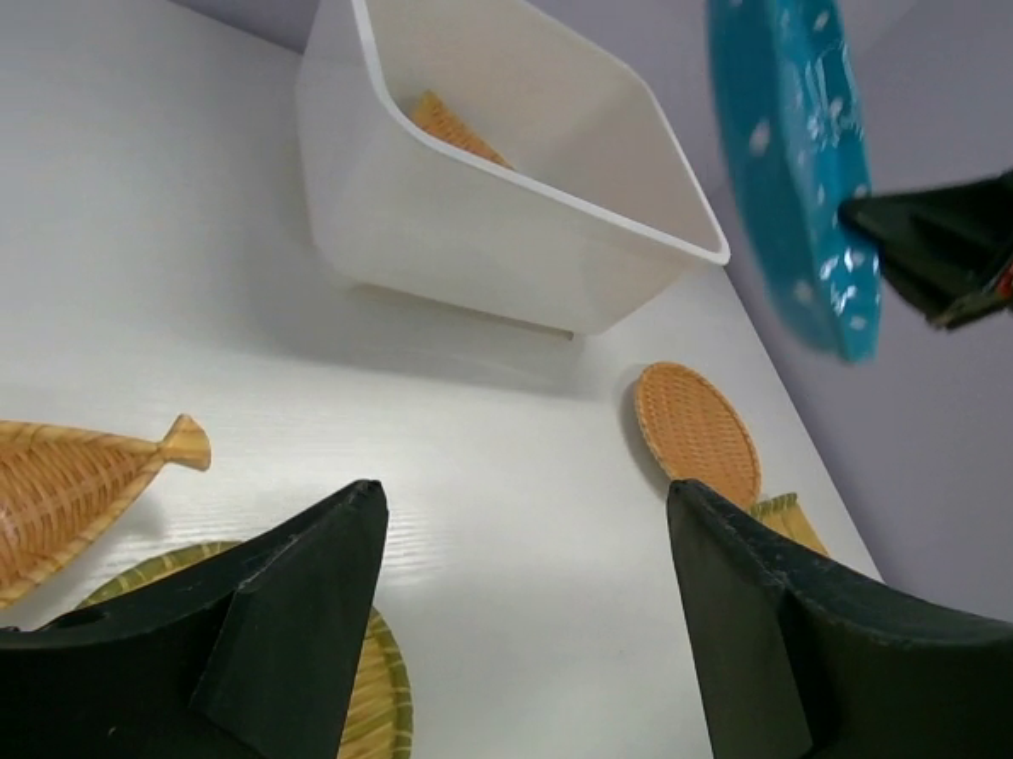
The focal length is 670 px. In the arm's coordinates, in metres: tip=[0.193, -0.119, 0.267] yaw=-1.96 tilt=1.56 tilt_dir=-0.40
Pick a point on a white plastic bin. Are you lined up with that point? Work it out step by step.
White plastic bin: pixel (566, 245)
Where the gripper would land if lowered vertically: (218, 729)
Offset right in the image ≈ 0.126 m
Offset up in the image ≈ 0.337 m
Image right, in the arm's axes = (cos(yaw), sin(yaw)) = (cos(-1.96), sin(-1.96)) = (-0.379, -0.925)
Image up, in the arm's axes = (-sin(yaw), cos(yaw)) = (0.925, -0.379)
Move = offset right × image right + offset up × image up = 0.126 × (-0.379, -0.925) + 0.337 × (0.925, -0.379) = (0.264, -0.244) m
Target = tip + move = (0.193, -0.119) + (0.264, -0.244) = (0.457, -0.363) m
Length of the move = √(0.264² + (-0.244)²) = 0.359 m
Lined up (within 0.02 m)? 0.359 ≥ 0.02, so no
